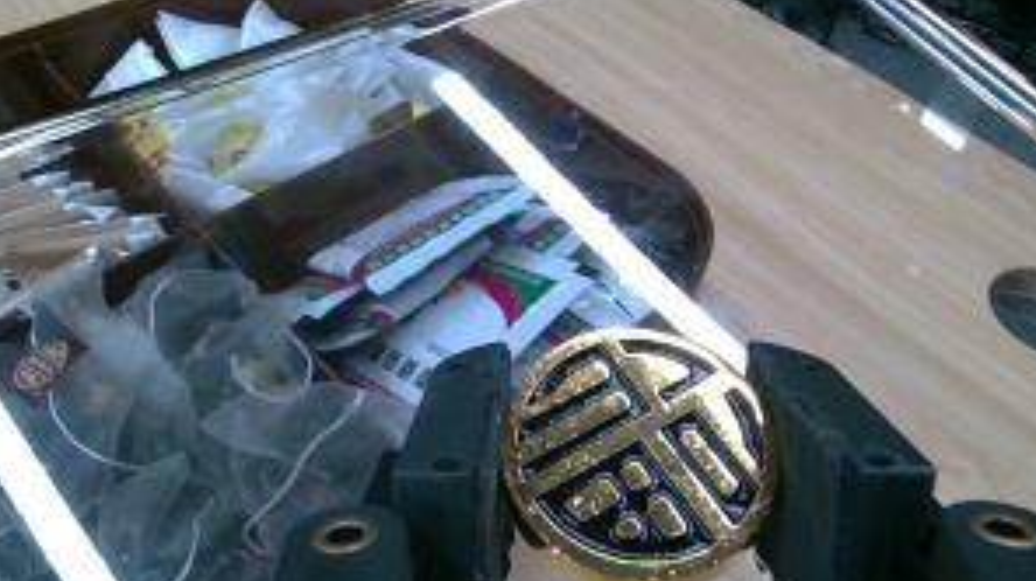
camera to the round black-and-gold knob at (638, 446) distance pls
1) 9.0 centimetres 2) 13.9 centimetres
1
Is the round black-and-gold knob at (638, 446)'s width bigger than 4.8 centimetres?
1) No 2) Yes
1
